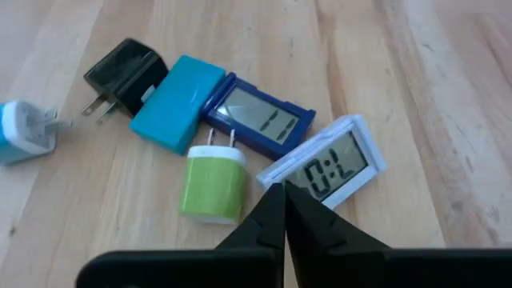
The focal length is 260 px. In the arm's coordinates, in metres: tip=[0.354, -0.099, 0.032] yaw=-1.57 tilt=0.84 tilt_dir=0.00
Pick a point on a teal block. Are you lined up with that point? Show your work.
Teal block: pixel (177, 104)
Going straight down, the gripper lands at: (276, 215)
Offset right in the picture ≈ -0.061 m
Offset up in the picture ≈ 0.065 m
Picture right, in the arm's axes = (cos(yaw), sin(yaw)) = (cos(-1.57), sin(-1.57)) = (0.001, -1.000)
Picture up, in the arm's axes = (-sin(yaw), cos(yaw)) = (1.000, 0.001)
Move = offset right × picture right + offset up × picture up = -0.061 × (0.001, -1.000) + 0.065 × (1.000, 0.001) = (0.065, 0.061) m
New position = tip + move = (0.354, -0.099) + (0.065, 0.061) = (0.419, -0.038) m
Length of the move = √(0.065² + 0.061²) = 0.089 m
Lined up (within 0.02 m)? 0.089 ≥ 0.02, so no
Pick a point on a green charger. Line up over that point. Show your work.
Green charger: pixel (213, 184)
Going straight down, the gripper lands at: (276, 215)
Offset right in the picture ≈ -0.032 m
Offset up in the picture ≈ 0.008 m
Picture right, in the arm's axes = (cos(yaw), sin(yaw)) = (cos(-1.57), sin(-1.57)) = (0.001, -1.000)
Picture up, in the arm's axes = (-sin(yaw), cos(yaw)) = (1.000, 0.001)
Move = offset right × picture right + offset up × picture up = -0.032 × (0.001, -1.000) + 0.008 × (1.000, 0.001) = (0.008, 0.032) m
New position = tip + move = (0.354, -0.099) + (0.008, 0.032) = (0.362, -0.067) m
Length of the move = √(0.008² + 0.032²) = 0.033 m
Lined up before the move (within 0.02 m)? 0.033 ≥ 0.02, so no
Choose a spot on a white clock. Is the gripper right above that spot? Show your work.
White clock: pixel (328, 167)
Going straight down, the gripper lands at: (276, 215)
Offset right in the picture ≈ 0.027 m
Offset up in the picture ≈ 0.020 m
Picture right, in the arm's axes = (cos(yaw), sin(yaw)) = (cos(-1.57), sin(-1.57)) = (0.001, -1.000)
Picture up, in the arm's axes = (-sin(yaw), cos(yaw)) = (1.000, 0.001)
Move = offset right × picture right + offset up × picture up = 0.027 × (0.001, -1.000) + 0.020 × (1.000, 0.001) = (0.020, -0.027) m
New position = tip + move = (0.354, -0.099) + (0.020, -0.027) = (0.374, -0.126) m
Length of the move = √(0.020² + (-0.027)²) = 0.034 m
Lined up (within 0.02 m)? 0.034 ≥ 0.02, so no
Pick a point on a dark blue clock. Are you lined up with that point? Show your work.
Dark blue clock: pixel (256, 120)
Going straight down, the gripper lands at: (276, 215)
Offset right in the picture ≈ -0.012 m
Offset up in the picture ≈ 0.054 m
Picture right, in the arm's axes = (cos(yaw), sin(yaw)) = (cos(-1.57), sin(-1.57)) = (0.001, -1.000)
Picture up, in the arm's axes = (-sin(yaw), cos(yaw)) = (1.000, 0.001)
Move = offset right × picture right + offset up × picture up = -0.012 × (0.001, -1.000) + 0.054 × (1.000, 0.001) = (0.054, 0.012) m
New position = tip + move = (0.354, -0.099) + (0.054, 0.012) = (0.408, -0.087) m
Length of the move = √(0.054² + 0.012²) = 0.055 m
Lined up (within 0.02 m)? 0.055 ≥ 0.02, so no
